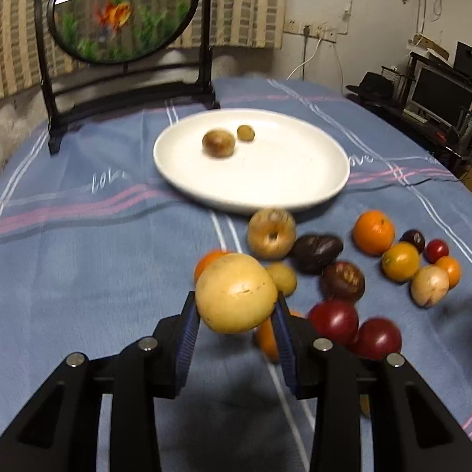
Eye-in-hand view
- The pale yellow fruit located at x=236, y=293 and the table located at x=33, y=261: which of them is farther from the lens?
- The table.
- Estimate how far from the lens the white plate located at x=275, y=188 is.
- About 28.8 centimeters from the camera.
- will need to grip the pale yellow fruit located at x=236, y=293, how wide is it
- Just about 3.5 centimeters.
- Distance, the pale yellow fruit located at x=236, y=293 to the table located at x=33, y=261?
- Roughly 23.4 centimeters in a straight line.
